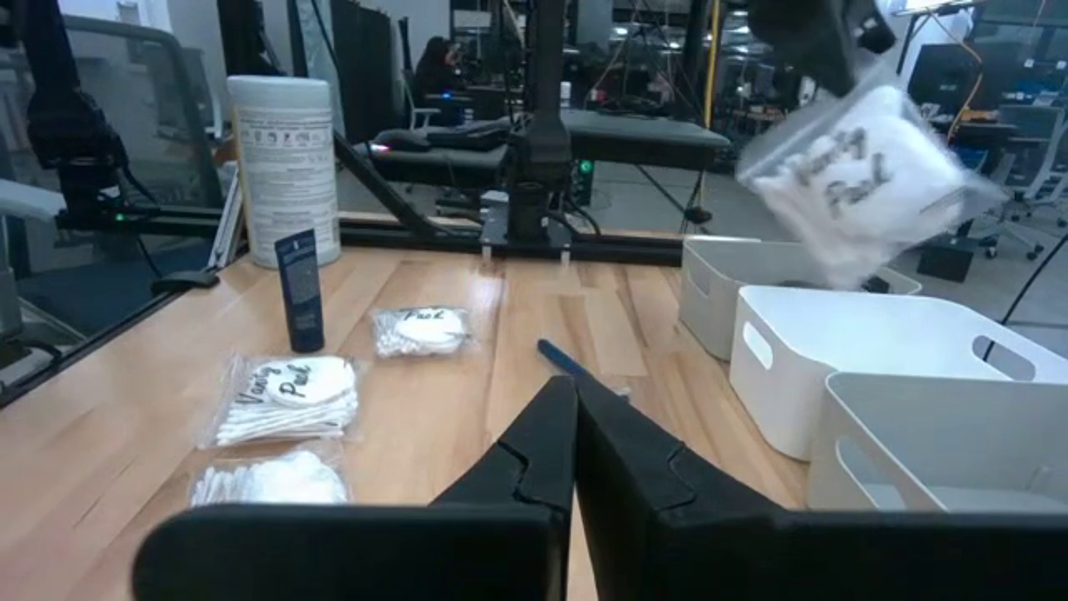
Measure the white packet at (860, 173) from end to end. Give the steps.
Physical span ≈ 10.4 cm
Endpoints: (804, 109), (919, 241)
Span in the image = √((919 − 804)² + (241 − 109)²) = 175 px
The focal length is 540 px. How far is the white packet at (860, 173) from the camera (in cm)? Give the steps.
Distance from the camera = focal length × physical span / span in the image = 540 × 10.4 / 175 = 32.1 cm
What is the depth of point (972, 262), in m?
3.850
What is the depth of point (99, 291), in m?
1.207
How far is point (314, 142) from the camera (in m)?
0.602
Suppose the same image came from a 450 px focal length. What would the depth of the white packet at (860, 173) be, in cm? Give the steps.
Distance from the camera = focal length × physical span / span in the image = 450 × 10.4 / 175 = 26.7 cm
